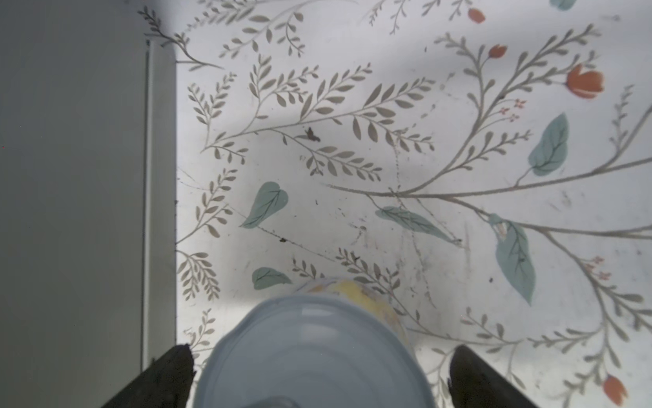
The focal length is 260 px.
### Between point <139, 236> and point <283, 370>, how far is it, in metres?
Approximately 0.110 m

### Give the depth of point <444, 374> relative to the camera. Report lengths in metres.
Approximately 0.124 m

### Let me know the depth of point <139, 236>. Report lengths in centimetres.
Approximately 13.9 cm

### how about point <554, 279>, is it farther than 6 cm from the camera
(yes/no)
Yes

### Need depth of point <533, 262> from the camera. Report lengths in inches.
Approximately 4.9 in

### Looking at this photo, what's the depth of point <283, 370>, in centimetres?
Approximately 8.0 cm

